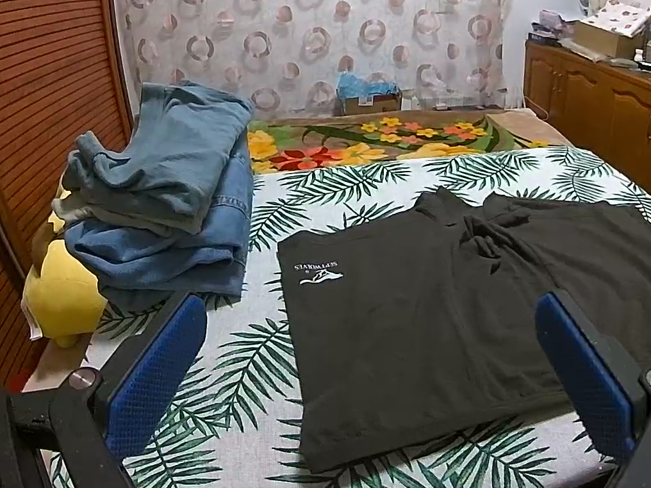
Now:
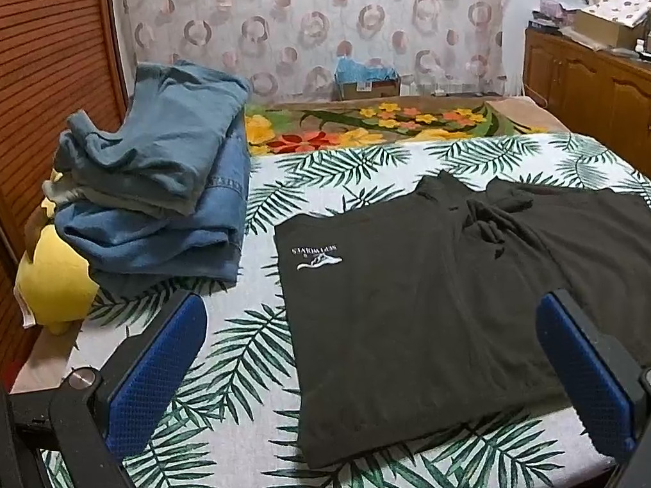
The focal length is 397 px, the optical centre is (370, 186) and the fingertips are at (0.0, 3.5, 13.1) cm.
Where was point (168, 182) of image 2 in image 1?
[175, 202]
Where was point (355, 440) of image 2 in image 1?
[355, 446]
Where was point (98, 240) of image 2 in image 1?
[108, 257]
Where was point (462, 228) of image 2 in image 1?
[459, 244]
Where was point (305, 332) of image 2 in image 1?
[308, 345]
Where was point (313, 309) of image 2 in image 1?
[316, 324]
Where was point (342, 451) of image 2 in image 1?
[342, 457]
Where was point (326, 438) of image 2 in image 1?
[327, 444]
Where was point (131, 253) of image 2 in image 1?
[139, 269]
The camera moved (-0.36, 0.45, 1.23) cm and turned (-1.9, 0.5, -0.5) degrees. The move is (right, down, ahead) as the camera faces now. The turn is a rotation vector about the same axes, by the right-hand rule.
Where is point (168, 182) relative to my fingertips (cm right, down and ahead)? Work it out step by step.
Same point in image 1: (175, 202)
Lens distortion: too large to triangulate
Estimated depth ≈ 27.1 cm
Right of the camera ≈ -15.1 cm
Down from the camera ≈ -0.3 cm
From the fingertips = (right, down, depth) - fingertips = (-15.1, -0.3, 27.1) - (0.0, 3.5, 13.1) = (-15.1, -3.8, 14.0) cm
If I closed now, would that point be between the fingertips? no
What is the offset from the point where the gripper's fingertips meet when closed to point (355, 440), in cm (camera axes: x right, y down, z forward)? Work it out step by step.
Same point in image 1: (355, 446)
Lens distortion: too large to triangulate
Estimated depth ≈ 19.0 cm
Right of the camera ≈ -0.8 cm
Down from the camera ≈ 14.2 cm
From the fingertips = (right, down, depth) - fingertips = (-0.8, 14.2, 19.0) - (0.0, 3.5, 13.1) = (-0.8, 10.7, 5.9) cm
If I closed now, would that point be between the fingertips? no
